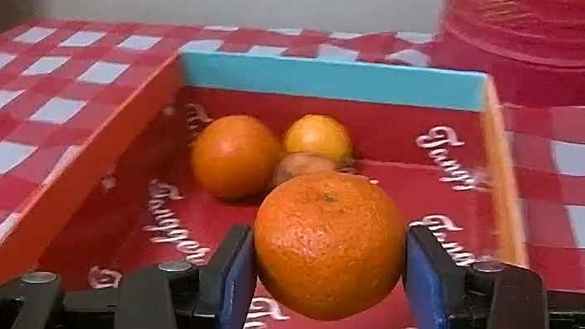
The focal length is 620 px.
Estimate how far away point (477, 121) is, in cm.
31.4
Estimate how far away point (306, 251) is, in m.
0.13
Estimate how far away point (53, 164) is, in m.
0.33
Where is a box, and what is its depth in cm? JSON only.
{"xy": [126, 205], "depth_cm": 27.1}
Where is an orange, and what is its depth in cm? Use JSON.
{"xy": [329, 235], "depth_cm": 13.3}
